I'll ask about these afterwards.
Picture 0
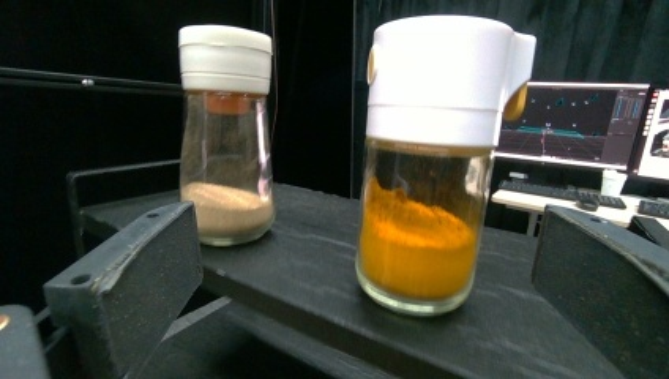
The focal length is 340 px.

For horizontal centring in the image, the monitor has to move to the left.
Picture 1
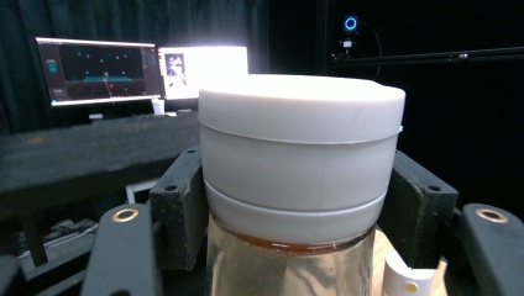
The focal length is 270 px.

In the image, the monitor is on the left.
